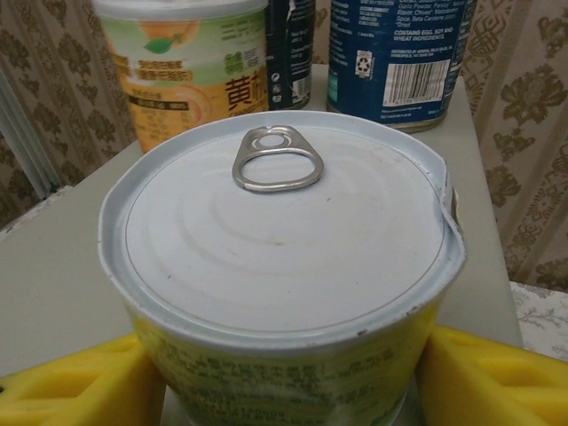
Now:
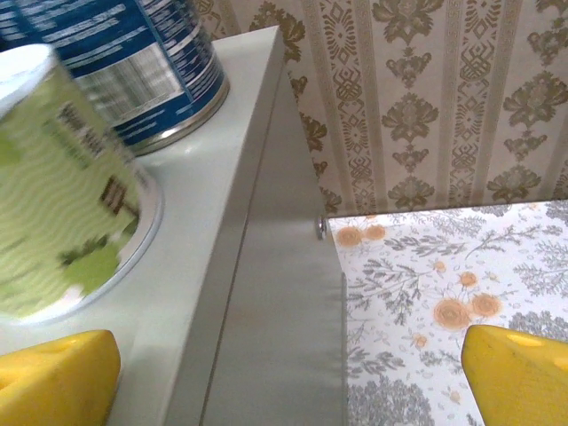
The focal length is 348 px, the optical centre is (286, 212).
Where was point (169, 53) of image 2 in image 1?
[450, 70]
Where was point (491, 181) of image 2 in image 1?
[541, 264]
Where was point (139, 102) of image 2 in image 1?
[413, 95]
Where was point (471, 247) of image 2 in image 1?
hidden
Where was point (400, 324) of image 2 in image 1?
hidden
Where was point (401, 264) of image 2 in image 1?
hidden
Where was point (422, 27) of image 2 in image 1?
[537, 116]
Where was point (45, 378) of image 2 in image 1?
on the gripper
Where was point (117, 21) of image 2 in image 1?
[443, 37]
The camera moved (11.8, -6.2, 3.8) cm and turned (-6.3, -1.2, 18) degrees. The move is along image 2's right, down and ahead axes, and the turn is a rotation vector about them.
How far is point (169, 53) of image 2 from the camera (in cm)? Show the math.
In image 1: (450, 70)
Lens distortion: small
Corrected for the turn = (450, 70) rotated by (6.3, 1.2, -18) degrees = (407, -27)
Disparity in x = 407 − 169 = 238 px
Pixels from centre = 407 − 286 = 121 px
Depth = (focal length × move right − pixels from centre × move ahead) / disparity = (348 × 11.8 − 121 × 3.8) / 238 = (4106.4 − 459.8) / 238 = 3646.6 / 238 = 15.3 cm
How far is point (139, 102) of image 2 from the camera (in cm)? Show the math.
In image 1: (413, 95)
Lens distortion: small
Corrected for the turn = (413, 95) rotated by (6.3, 1.2, -18) degrees = (377, 13)
Disparity in x = 377 − 139 = 238 px
Pixels from centre = 377 − 286 = 91 px
Depth = (focal length × move right − pixels from centre × move ahead) / disparity = (348 × 11.8 − 91 × 3.8) / 238 = (4106.4 − 345.8) / 238 = 3760.6 / 238 = 15.8 cm
